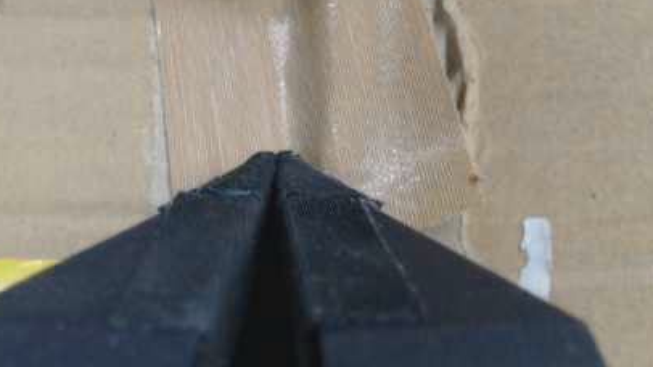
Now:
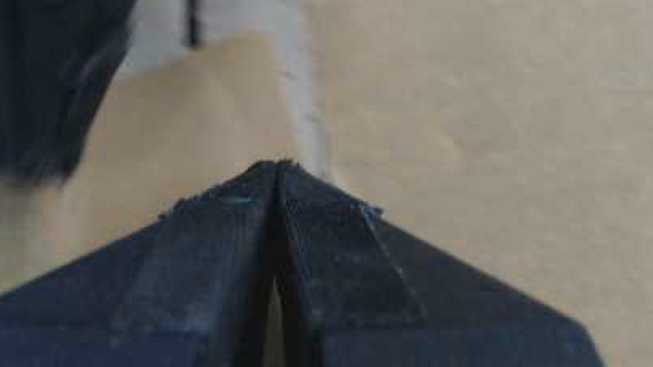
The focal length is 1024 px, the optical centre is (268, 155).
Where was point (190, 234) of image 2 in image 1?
on the gripper
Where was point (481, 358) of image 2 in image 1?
on the gripper
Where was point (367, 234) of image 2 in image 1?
on the gripper
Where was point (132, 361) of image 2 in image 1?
on the gripper
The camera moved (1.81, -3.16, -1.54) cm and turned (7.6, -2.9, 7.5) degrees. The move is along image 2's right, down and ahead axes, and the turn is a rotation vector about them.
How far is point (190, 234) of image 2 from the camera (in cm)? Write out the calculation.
Match in image 1: it moves with the camera, so can't triangulate
Estimated depth ≈ 10.5 cm
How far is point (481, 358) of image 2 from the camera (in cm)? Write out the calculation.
Match in image 1: it moves with the camera, so can't triangulate
Estimated depth ≈ 7.1 cm
